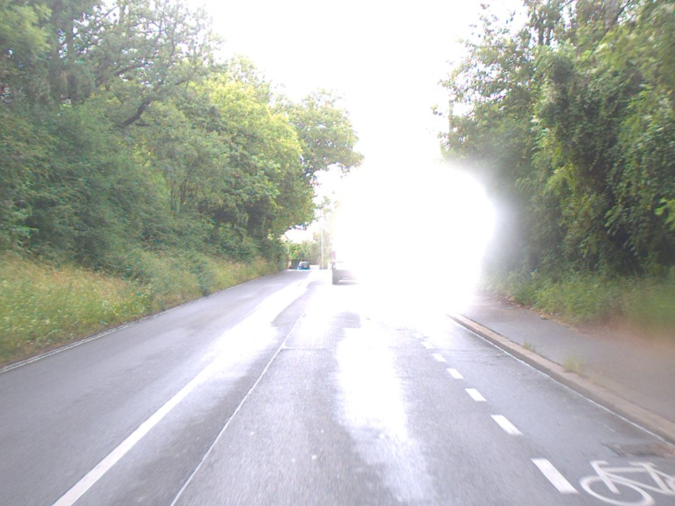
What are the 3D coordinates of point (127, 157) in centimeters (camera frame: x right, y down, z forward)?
(-574, -248, 2784)

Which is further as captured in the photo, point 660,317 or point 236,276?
point 236,276

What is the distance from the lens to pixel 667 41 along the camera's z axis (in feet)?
34.2

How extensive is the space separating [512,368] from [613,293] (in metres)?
5.97

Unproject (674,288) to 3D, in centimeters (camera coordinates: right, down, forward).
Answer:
(506, 51, 1509)

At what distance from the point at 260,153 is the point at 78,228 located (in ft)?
124

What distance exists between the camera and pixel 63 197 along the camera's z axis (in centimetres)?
2536

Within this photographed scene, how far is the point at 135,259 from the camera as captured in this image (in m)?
30.5

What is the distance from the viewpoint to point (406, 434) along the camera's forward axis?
332 inches

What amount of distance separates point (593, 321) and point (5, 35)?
14.7 metres

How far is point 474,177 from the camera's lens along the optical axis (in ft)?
89.9

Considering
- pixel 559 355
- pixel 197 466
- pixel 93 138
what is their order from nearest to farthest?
pixel 197 466 → pixel 559 355 → pixel 93 138

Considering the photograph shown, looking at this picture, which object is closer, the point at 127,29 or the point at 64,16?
the point at 64,16

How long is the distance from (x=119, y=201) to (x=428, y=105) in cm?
1086

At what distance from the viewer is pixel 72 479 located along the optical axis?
703 cm

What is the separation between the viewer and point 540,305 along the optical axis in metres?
23.2

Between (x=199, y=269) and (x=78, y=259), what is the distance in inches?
476

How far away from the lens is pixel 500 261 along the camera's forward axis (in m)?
33.1

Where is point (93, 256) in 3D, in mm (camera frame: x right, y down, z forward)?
(-6897, 83, 28876)

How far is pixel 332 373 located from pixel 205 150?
3212 centimetres

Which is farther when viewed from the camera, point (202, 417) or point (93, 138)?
point (93, 138)

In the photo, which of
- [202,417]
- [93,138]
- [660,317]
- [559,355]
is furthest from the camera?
[93,138]

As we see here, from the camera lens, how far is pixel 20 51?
83.2 ft
